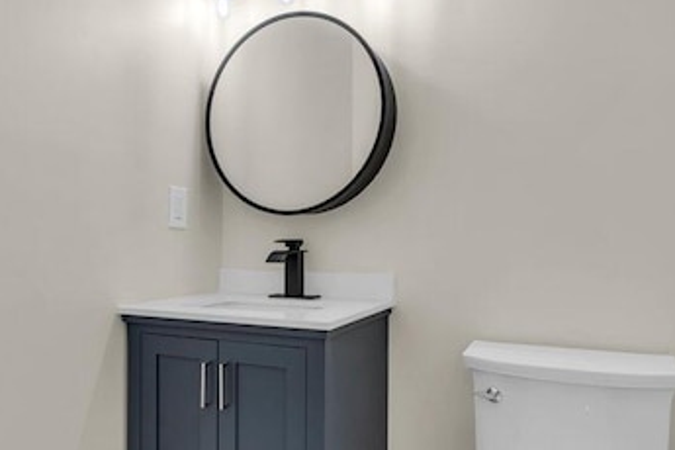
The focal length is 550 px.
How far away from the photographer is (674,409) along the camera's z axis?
1392mm

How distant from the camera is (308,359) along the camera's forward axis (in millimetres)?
1272

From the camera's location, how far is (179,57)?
1.73 meters

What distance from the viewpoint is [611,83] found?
1.46 metres

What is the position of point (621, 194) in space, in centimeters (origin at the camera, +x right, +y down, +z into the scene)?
(72, -7, 144)

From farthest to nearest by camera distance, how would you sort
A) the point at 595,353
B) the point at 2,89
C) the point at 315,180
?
the point at 315,180, the point at 595,353, the point at 2,89

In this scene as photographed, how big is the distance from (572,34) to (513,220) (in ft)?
1.68

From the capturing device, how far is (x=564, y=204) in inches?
58.8

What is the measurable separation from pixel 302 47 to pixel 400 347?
98 cm

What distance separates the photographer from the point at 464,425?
156 centimetres

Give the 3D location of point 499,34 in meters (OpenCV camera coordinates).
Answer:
(0.45, -0.53, 1.58)

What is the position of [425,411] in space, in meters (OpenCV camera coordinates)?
(0.25, 0.55, 1.61)

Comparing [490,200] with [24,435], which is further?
[490,200]

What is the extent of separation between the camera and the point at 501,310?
1.54 metres

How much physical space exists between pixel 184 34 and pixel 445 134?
0.88 m

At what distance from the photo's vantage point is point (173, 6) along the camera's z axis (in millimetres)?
1696

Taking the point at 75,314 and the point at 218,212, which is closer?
the point at 75,314

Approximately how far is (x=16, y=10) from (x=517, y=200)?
1.31 m

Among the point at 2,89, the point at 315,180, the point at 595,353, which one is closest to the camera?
the point at 2,89

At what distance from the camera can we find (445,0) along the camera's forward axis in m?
1.65

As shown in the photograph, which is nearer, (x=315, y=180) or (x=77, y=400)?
(x=77, y=400)

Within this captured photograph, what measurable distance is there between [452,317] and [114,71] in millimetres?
1158

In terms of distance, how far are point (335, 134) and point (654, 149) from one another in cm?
85
